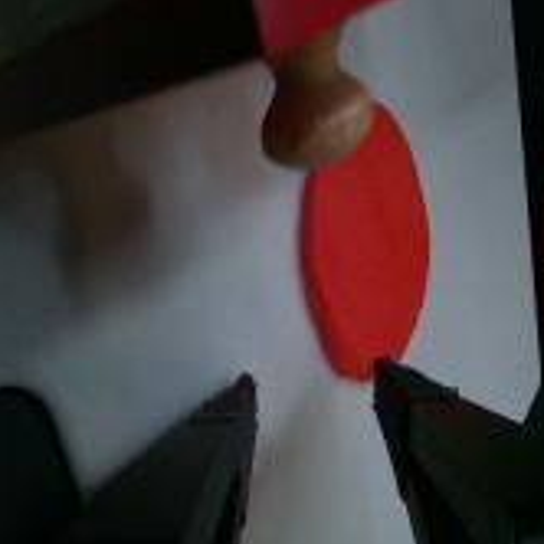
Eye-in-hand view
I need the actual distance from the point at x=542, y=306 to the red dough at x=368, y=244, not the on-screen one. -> Around 0.250 metres.
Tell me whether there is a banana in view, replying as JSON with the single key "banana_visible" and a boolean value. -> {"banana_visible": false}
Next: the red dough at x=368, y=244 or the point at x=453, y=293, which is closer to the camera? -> I'd say the red dough at x=368, y=244.
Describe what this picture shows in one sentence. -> A dark two-fingered gripper is over a white surface with a flattened piece of red dough on it, and a rounded wooden handle attached to something red is at the top.
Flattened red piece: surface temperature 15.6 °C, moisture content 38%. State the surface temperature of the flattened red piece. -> 15.6 °C
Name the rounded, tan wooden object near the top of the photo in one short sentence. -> It is a wooden handle or knob, attached to something red.
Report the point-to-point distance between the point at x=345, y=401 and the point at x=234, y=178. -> Approximately 0.080 metres.
